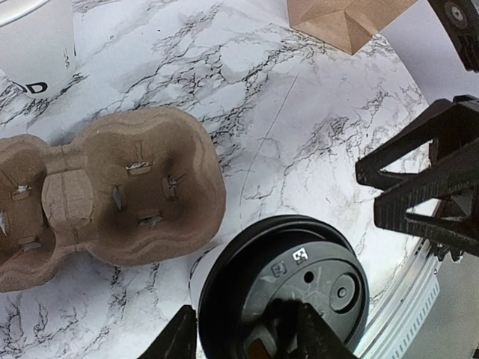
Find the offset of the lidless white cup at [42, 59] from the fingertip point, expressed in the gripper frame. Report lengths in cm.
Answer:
15.0 cm left, then 11.7 cm up, then 9.3 cm forward
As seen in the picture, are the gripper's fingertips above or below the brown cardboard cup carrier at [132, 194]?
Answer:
below
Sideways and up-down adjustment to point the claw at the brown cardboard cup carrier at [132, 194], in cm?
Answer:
9.1 cm left, then 0.1 cm up
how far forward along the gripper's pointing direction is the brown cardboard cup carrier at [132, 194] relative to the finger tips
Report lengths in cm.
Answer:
10.5 cm
